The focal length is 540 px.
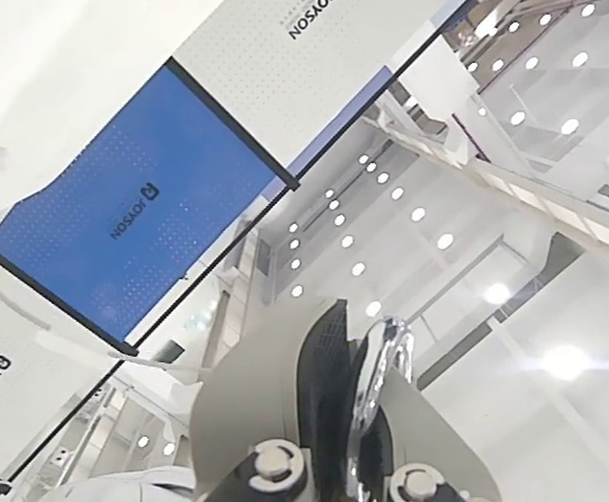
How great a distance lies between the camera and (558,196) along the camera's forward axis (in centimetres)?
939.1

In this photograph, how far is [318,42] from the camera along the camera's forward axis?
2987 millimetres

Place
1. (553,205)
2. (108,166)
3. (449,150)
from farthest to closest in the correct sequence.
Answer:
(449,150) → (553,205) → (108,166)

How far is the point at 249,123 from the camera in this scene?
3120 millimetres

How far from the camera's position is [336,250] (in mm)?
14695

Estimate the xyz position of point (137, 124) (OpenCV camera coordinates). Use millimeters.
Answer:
(-886, -664, 3133)

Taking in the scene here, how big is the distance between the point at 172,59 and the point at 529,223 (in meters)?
9.465

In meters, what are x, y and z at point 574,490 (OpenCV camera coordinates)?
(3.862, 3.364, 6.888)

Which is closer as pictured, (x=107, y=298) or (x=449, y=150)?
(x=107, y=298)

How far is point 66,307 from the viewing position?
11.160ft

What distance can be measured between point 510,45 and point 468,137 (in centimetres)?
309.1

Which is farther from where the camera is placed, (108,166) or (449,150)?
(449,150)

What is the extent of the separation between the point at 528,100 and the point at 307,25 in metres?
11.265

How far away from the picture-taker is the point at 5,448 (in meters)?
3.725

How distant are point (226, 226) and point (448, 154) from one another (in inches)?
395.54

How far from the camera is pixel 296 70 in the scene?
3.032 metres

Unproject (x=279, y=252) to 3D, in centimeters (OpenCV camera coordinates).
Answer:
(-66.9, 6.8, 1533.7)

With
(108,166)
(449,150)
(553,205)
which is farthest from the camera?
(449,150)

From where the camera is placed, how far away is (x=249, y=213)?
10.612 feet

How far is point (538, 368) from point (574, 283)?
177.9 cm

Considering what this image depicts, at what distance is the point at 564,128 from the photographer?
36.757 feet

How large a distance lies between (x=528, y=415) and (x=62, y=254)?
7590mm
